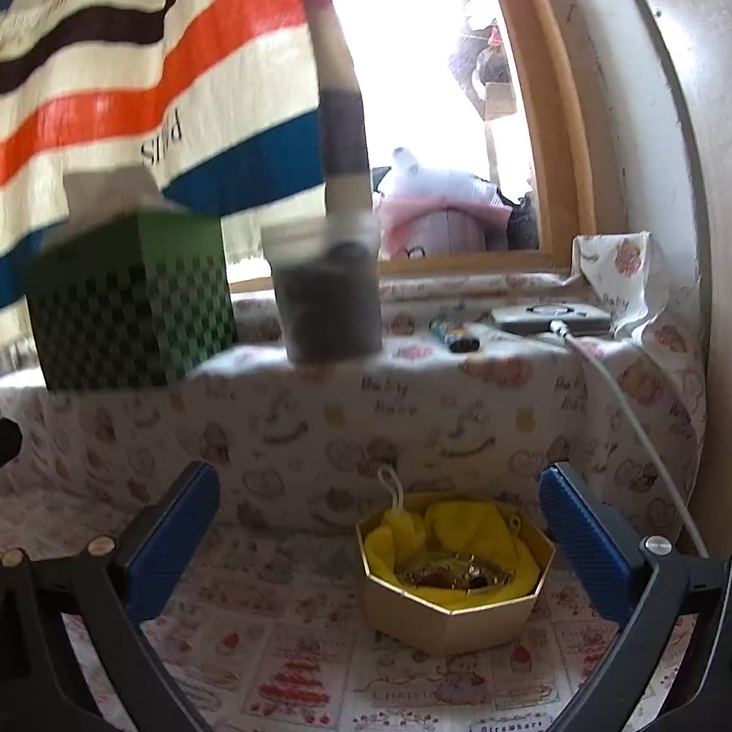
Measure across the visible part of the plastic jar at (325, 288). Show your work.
Physical span ≈ 7.7 cm
Edge pixels: (276, 299), (377, 278)
Span in the image = √((377 - 276)² + (299 - 278)²) = 103 px
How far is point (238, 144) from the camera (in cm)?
26.9
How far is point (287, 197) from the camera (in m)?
0.291
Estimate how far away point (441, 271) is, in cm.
38.2
